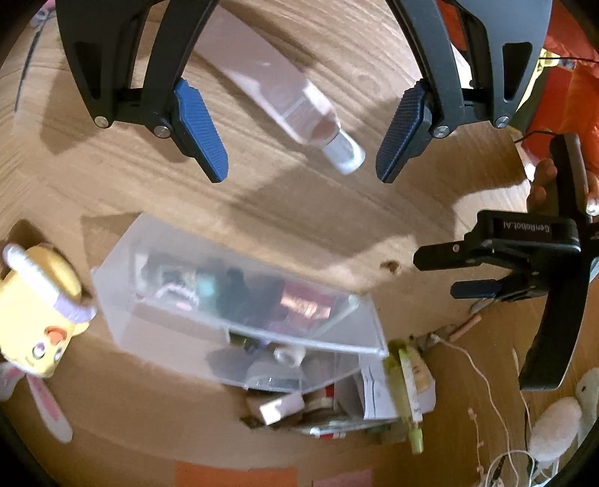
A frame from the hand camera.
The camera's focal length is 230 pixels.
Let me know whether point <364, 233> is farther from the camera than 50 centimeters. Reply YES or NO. NO
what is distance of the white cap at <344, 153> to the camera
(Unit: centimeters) 12.8 centimeters
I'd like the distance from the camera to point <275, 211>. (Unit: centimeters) 17.5 centimeters
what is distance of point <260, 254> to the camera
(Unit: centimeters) 20.3 centimeters
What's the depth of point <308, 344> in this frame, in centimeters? 16.4 centimeters
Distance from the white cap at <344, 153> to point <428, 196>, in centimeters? 9.5 centimeters
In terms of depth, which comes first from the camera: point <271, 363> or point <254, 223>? Point <254, 223>
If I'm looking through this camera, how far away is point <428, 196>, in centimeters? 17.4 centimeters
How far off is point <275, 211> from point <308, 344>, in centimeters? 10.5 centimeters
